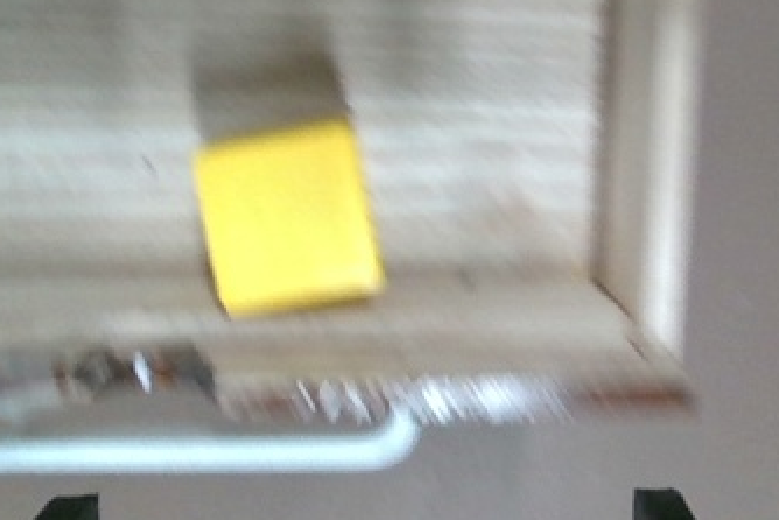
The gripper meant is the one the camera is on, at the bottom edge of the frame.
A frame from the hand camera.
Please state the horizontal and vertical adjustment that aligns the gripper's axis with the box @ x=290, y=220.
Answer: Left by 3.1 cm, up by 3.3 cm
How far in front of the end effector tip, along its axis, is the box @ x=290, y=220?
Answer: About 12.1 cm
